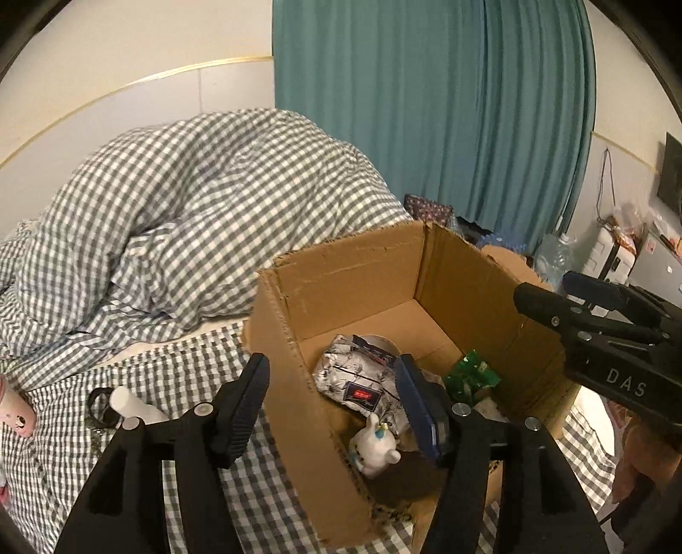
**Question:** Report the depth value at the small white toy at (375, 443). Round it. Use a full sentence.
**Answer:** In camera coordinates, the small white toy at (375, 443) has a depth of 8 inches.

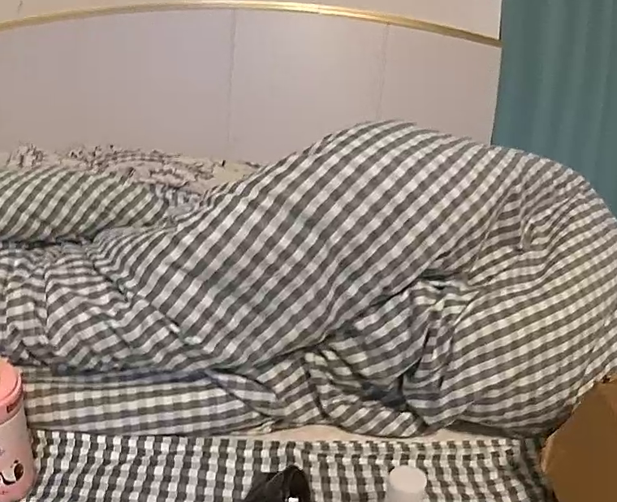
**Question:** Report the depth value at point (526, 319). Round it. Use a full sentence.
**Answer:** In camera coordinates, point (526, 319) has a depth of 21 inches.

